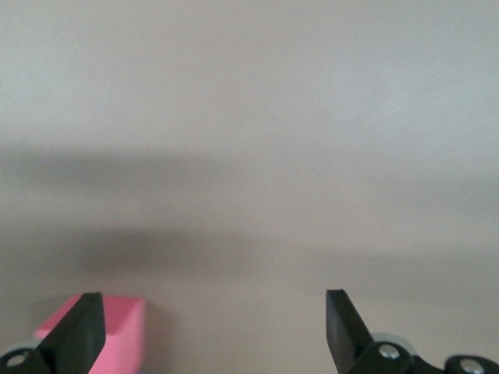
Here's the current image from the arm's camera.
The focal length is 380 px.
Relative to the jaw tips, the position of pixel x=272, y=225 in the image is higher.
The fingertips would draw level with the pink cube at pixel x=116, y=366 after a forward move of 9.4 cm.
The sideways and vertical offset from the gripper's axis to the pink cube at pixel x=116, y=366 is 7.8 cm left and 10.1 cm down.
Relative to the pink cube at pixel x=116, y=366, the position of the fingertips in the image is higher.
